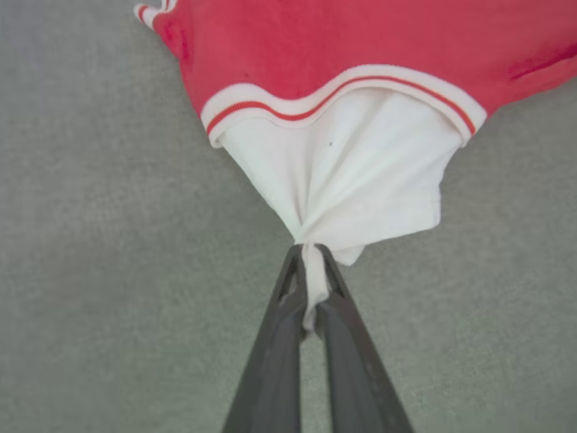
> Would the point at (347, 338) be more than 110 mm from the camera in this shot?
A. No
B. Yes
A. No
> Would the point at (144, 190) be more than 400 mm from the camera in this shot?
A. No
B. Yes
A. No
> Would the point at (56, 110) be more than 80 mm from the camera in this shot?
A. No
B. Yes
B. Yes
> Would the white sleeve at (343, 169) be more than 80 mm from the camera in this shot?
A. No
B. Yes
B. Yes
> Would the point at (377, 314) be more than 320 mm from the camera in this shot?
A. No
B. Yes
A. No
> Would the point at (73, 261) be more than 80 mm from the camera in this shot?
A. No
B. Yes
B. Yes
